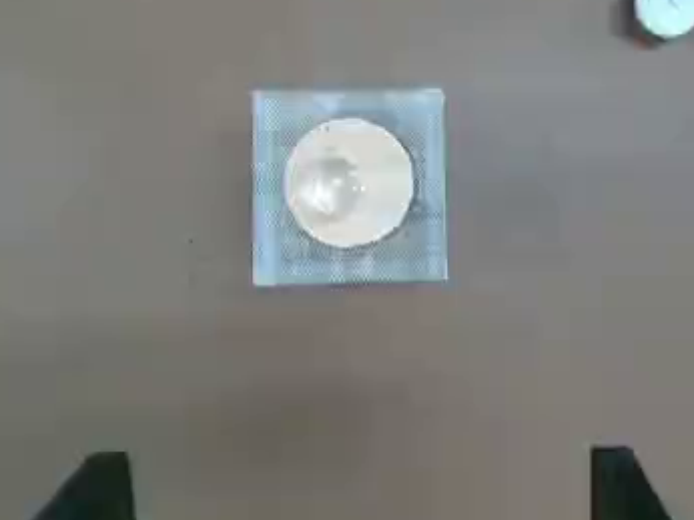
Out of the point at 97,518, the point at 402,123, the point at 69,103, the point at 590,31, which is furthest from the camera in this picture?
the point at 69,103

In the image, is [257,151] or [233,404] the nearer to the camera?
[257,151]

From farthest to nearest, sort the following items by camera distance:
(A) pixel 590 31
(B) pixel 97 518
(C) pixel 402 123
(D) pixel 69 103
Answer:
(D) pixel 69 103 → (A) pixel 590 31 → (C) pixel 402 123 → (B) pixel 97 518

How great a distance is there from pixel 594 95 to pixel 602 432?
0.892ft

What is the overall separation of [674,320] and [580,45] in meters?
0.235

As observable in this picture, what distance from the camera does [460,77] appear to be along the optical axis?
0.613 metres

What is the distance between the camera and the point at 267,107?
508mm

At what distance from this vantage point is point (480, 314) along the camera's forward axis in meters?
0.627

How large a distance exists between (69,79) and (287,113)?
0.236 m

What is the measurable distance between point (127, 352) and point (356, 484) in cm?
21.3

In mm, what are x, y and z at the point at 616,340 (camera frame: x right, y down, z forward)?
(218, 64, 619)

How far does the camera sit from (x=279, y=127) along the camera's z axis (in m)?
0.506

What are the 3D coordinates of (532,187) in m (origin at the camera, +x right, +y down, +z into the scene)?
(0.150, -0.059, 0.615)

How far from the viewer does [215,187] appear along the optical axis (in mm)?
637

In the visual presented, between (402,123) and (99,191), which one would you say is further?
(99,191)

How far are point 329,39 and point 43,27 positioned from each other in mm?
235

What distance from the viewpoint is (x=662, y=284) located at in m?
0.612

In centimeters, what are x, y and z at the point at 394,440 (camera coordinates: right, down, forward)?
(3.9, 14.4, 64.0)

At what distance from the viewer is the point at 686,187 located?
23.78 inches

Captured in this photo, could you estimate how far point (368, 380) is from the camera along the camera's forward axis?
0.638 metres

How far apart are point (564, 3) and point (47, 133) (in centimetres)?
43.4

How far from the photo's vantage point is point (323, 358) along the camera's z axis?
25.20 inches

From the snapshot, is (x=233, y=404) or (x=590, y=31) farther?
(x=233, y=404)
